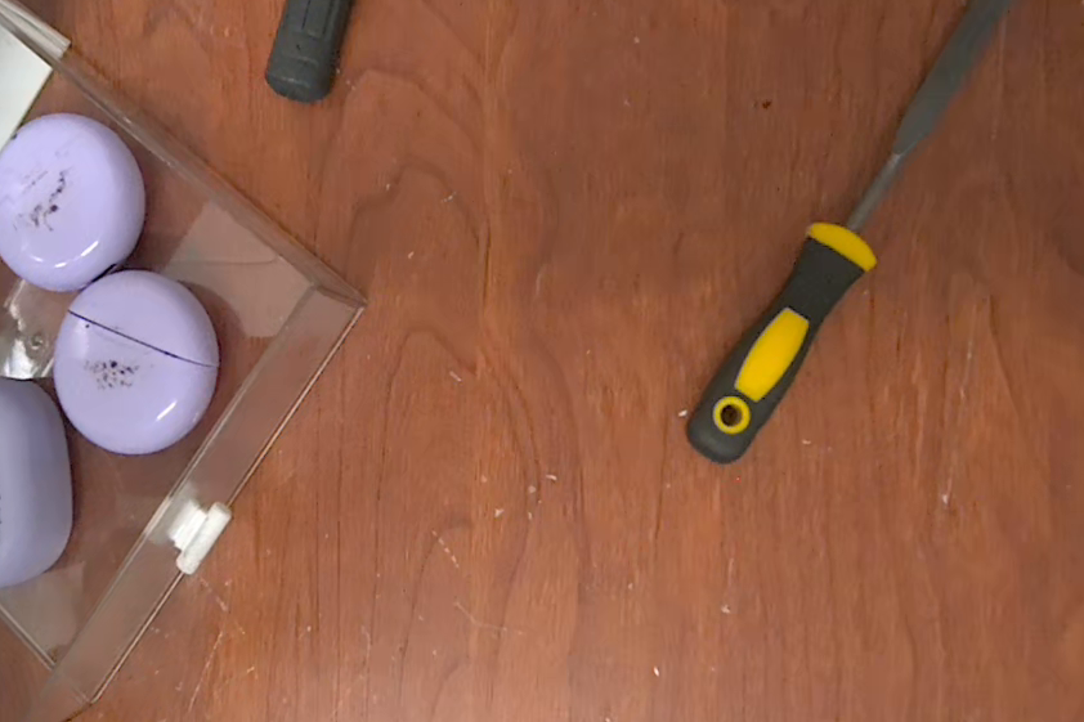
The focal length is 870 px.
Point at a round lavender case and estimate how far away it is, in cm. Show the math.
Pixel: (62, 202)
Opposite edges: (16, 134), (110, 267)
Size in pixels = √((110 − 16)² + (267 − 134)²) = 163 px
True size ≈ 4.7 cm
Distance = focal length × true size / size in pixels = 870 × 4.7 / 163 = 25.1 cm
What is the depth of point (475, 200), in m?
0.246
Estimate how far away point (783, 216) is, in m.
0.224
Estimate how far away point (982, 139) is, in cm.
21.4
